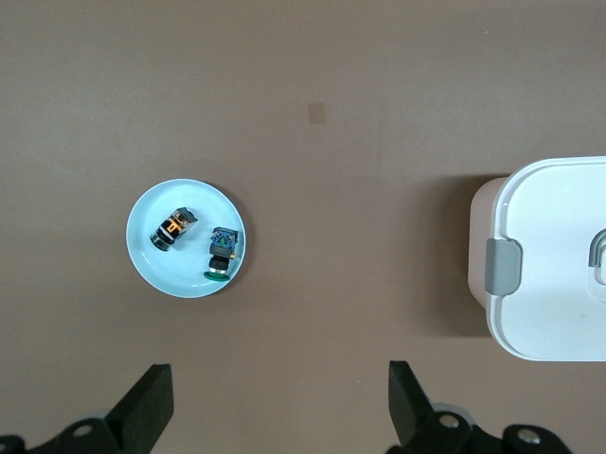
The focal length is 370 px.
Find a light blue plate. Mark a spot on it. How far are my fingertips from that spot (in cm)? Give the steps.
Where the fingertips would meet: at (283, 369), depth: about 16.4 cm
Light blue plate: at (175, 271), depth: about 58.1 cm
Ahead = object depth - fingertip depth = 58.1 - 16.4 = 41.7 cm
Right of the fingertips: about -19.7 cm
Down from the fingertips: about 0.3 cm
Distance = sqrt(ahead^2 + right^2 + down^2) = sqrt(41.7^2 + (-19.7)^2 + 0.3^2) = 46.1 cm
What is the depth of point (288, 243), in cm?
57.2
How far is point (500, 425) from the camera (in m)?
0.606
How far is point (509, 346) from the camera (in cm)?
42.8
